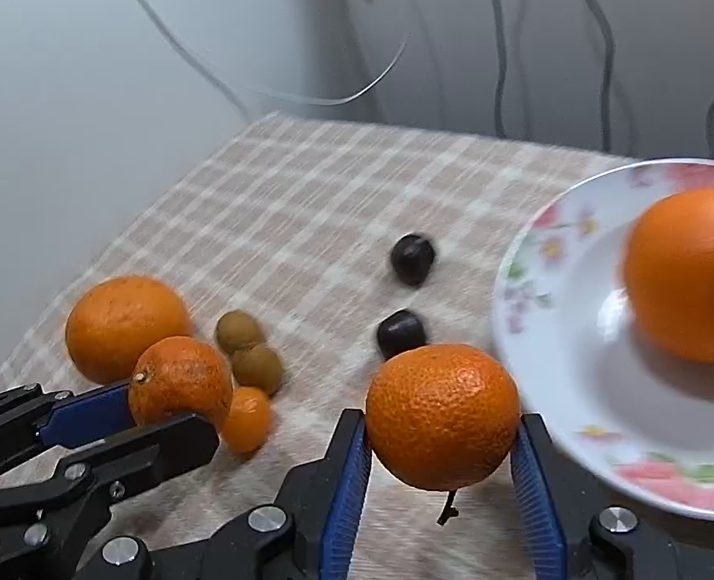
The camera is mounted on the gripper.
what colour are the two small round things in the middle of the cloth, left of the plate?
They're black.
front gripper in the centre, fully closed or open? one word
Open
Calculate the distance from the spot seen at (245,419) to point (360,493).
11.1 cm
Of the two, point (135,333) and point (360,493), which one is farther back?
Point (135,333)
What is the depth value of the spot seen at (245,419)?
20.1 cm
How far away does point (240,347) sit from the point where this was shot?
24.5 cm
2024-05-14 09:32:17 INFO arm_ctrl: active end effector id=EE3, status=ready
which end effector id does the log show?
It shows EE3.
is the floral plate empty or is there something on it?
It has an orange fruit on it.
